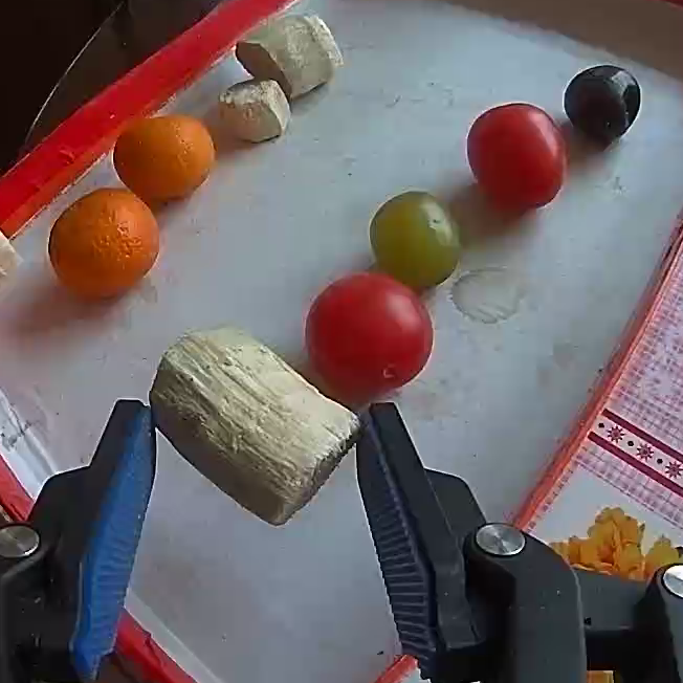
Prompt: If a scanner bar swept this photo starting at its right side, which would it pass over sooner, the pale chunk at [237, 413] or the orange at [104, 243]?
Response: The pale chunk

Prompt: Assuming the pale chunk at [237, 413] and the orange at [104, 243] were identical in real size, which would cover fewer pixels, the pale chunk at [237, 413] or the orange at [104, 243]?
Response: The orange

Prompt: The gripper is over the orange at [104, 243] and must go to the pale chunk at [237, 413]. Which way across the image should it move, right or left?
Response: Right

